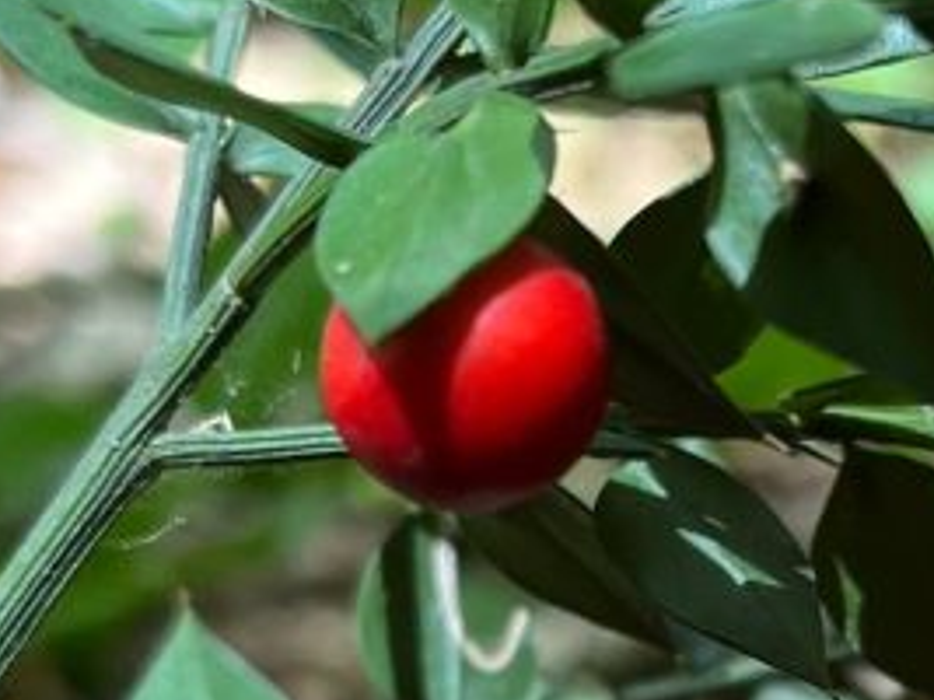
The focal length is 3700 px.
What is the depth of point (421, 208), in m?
0.146
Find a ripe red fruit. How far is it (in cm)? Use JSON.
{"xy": [473, 386], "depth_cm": 14.9}
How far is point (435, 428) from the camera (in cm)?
15.0
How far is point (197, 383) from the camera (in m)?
0.166
